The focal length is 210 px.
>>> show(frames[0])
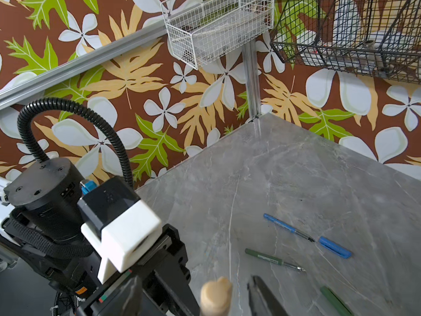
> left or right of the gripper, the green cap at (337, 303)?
Looks like right.
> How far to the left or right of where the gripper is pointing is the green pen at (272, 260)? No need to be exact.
Roughly 17 cm right for the green pen at (272, 260).
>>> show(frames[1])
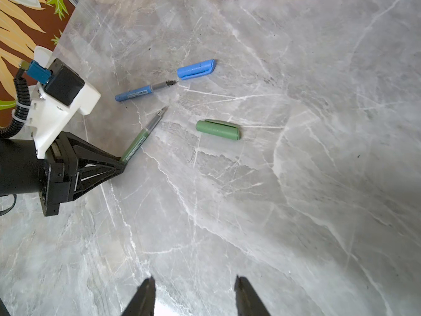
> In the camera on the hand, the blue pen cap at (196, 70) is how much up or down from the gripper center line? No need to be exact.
7 cm up relative to the gripper axis.
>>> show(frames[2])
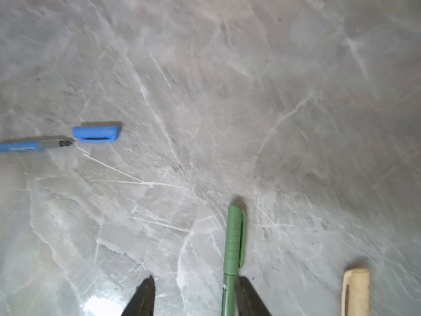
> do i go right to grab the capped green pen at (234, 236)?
yep
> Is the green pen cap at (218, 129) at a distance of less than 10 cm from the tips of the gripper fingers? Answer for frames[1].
nope
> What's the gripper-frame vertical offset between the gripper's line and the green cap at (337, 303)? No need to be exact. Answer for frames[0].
Target offset 27 cm down.
